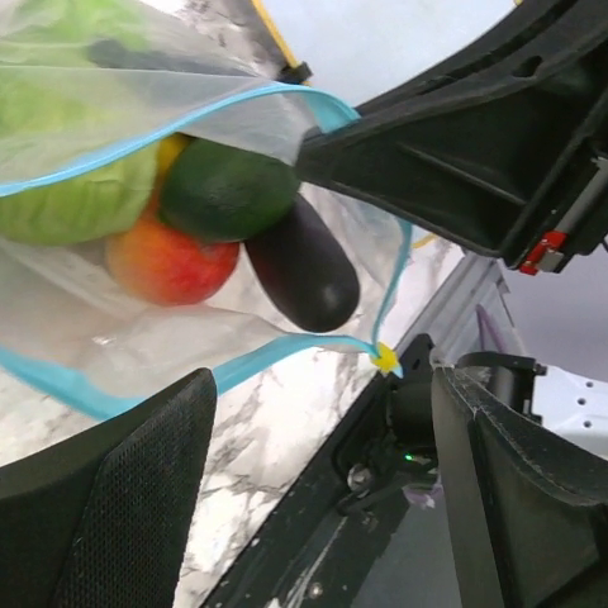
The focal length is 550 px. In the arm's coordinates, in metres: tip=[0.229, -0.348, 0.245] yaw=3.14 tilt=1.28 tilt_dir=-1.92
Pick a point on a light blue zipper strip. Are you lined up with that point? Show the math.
Light blue zipper strip: pixel (338, 117)
Spot straight below the gripper: (10, 414)
Error right in the image ≈ 0.015 m
Error up in the image ≈ 0.091 m
Image right, in the arm's axes = (cos(yaw), sin(yaw)) = (cos(3.14), sin(3.14)) = (-1.000, 0.002)
Image up, in the arm's axes = (-sin(yaw), cos(yaw)) = (-0.002, -1.000)
Move = error right · image right + error up · image up = 0.015 · (-1.000, 0.002) + 0.091 · (-0.002, -1.000) = (-0.015, -0.091) m
Target = tip + move = (0.229, -0.348) + (-0.015, -0.091) = (0.214, -0.439) m
Length of the move = √((-0.015)² + (-0.091)²) = 0.092 m
Lined up (within 0.02 m)? 0.092 ≥ 0.02, so no
